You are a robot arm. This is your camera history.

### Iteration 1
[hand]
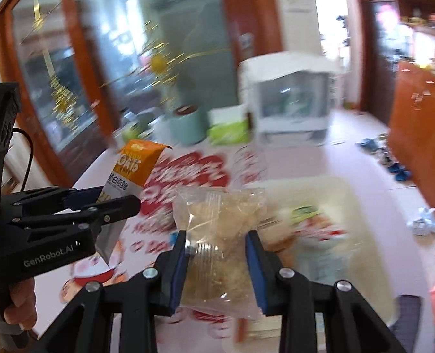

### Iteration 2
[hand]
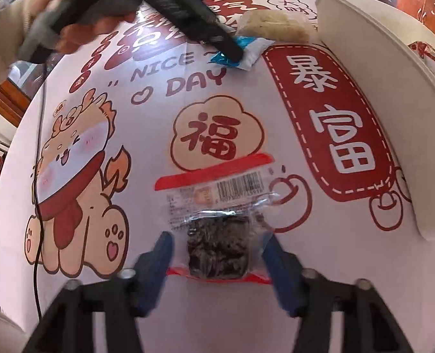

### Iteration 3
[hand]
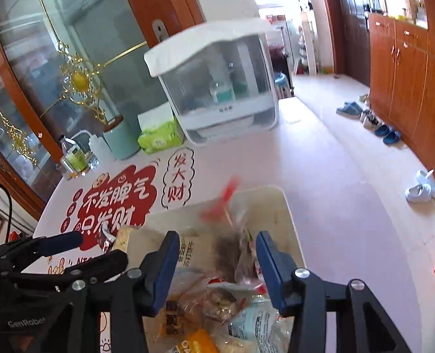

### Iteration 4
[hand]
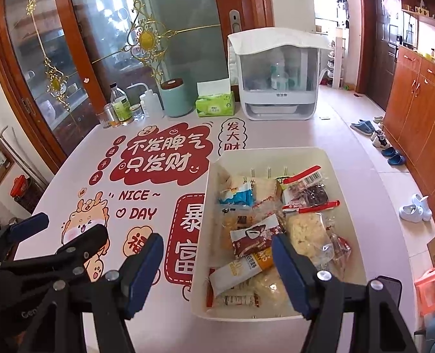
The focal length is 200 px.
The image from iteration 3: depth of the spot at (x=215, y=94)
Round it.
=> 43 cm.
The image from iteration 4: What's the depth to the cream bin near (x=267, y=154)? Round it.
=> 40 cm.
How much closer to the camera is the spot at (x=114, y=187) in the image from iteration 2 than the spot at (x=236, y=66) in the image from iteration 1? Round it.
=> 49 cm.
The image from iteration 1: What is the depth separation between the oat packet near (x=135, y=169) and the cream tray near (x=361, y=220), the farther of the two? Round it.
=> 12 cm.
